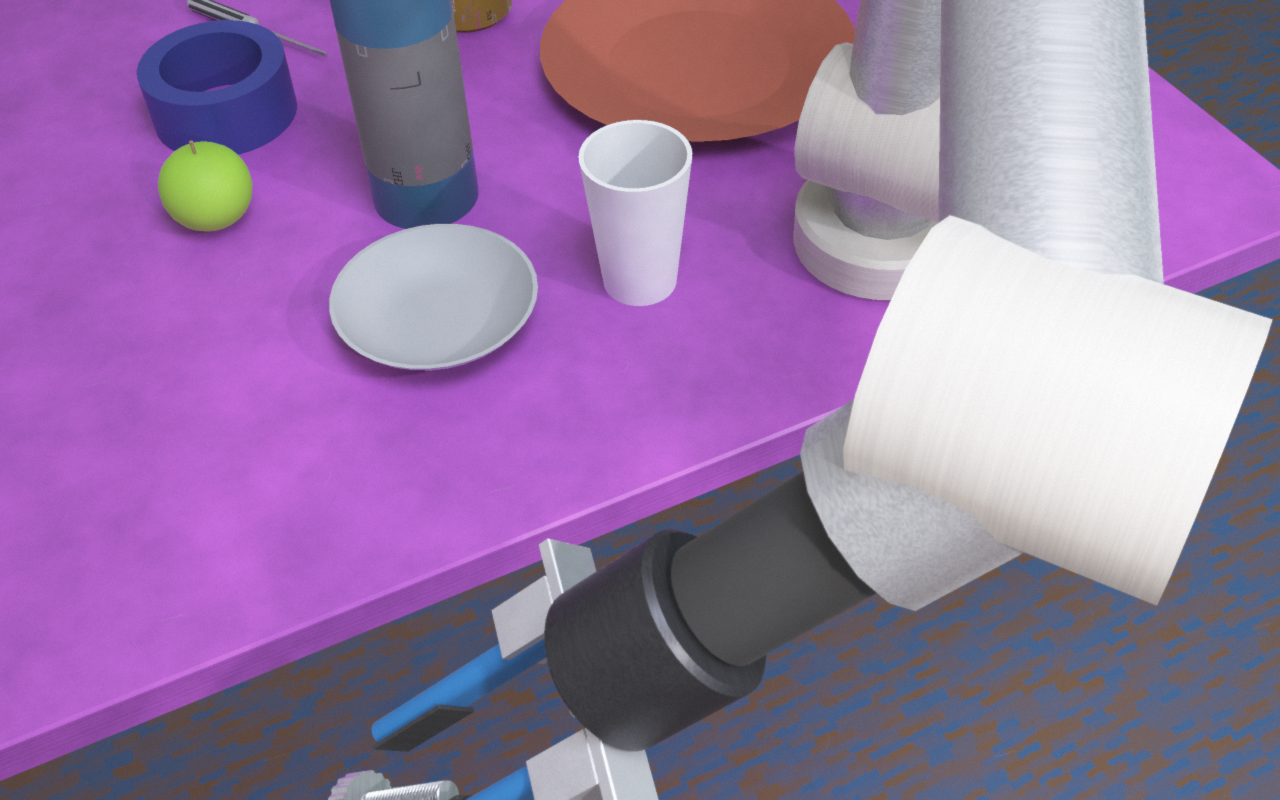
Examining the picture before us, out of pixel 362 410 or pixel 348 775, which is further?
pixel 362 410

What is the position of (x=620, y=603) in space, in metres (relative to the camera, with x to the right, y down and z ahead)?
(-0.007, 0.069, 0.484)

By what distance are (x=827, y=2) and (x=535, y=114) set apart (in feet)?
0.843

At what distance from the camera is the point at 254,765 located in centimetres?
163.9

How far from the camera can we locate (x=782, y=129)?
1063mm

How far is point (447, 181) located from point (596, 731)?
560 mm

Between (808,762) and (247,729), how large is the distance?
65.7cm

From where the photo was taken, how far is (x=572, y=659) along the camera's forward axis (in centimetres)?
49.3

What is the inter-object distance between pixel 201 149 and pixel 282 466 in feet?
0.838

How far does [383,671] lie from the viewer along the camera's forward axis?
1.718 m

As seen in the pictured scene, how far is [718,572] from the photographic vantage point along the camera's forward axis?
1.544 ft

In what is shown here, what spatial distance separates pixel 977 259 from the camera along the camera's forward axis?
412 mm

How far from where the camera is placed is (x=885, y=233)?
3.026ft

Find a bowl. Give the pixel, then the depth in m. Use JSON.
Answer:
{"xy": [433, 296], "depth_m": 0.947}

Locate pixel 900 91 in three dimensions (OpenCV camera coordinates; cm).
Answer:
(15.6, -18.4, 84.8)

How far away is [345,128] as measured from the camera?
1078 millimetres

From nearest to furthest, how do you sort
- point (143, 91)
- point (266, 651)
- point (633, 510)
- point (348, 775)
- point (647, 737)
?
point (647, 737) → point (348, 775) → point (266, 651) → point (633, 510) → point (143, 91)
